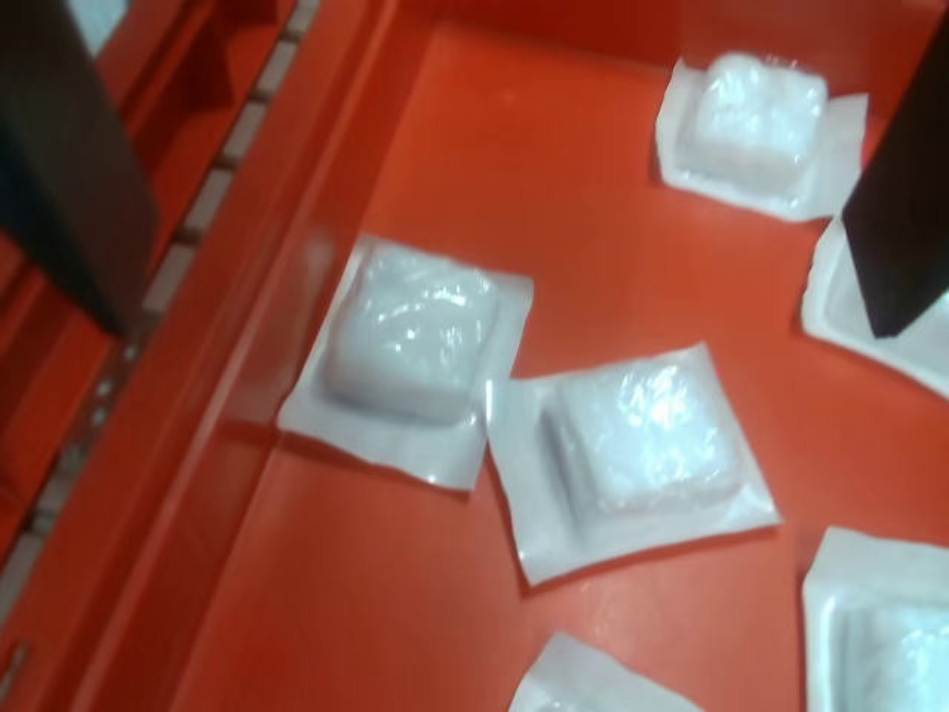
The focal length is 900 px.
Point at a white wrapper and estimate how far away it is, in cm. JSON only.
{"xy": [420, 327], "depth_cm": 29.9}
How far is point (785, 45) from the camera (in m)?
0.387
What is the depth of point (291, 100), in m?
0.283
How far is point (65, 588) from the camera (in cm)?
20.0
